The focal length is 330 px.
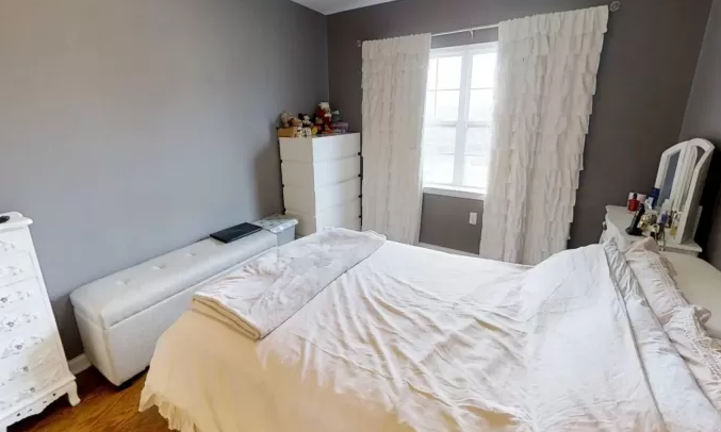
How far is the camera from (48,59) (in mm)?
1663

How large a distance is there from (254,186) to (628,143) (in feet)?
9.75

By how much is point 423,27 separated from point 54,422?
3.63m

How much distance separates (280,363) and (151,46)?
6.90 feet

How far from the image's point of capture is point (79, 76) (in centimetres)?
178

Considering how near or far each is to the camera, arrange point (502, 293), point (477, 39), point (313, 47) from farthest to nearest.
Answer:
point (313, 47) > point (477, 39) > point (502, 293)

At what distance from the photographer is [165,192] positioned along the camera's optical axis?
7.54 ft

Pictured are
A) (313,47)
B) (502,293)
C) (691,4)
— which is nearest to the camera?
(502,293)

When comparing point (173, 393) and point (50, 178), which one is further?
point (50, 178)

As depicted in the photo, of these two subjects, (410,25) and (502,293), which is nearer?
(502,293)

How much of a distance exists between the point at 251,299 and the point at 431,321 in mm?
753

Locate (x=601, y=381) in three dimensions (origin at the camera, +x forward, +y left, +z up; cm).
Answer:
(91, -66, -45)

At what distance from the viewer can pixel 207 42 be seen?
2.39m

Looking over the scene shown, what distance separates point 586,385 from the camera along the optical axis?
917 millimetres

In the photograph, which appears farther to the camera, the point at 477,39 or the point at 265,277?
the point at 477,39

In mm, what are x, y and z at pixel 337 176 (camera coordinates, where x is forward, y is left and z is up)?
(3292, 230, 398)

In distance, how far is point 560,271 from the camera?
4.82 ft

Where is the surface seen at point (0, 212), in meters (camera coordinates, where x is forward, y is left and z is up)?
(1.60, 1.73, 0.02)

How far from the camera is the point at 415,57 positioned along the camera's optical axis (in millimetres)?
2978

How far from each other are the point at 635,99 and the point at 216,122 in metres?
3.06

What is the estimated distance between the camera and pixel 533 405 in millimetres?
943

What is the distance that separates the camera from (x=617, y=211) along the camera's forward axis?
2.37 m

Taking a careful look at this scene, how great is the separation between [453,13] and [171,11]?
7.06 ft
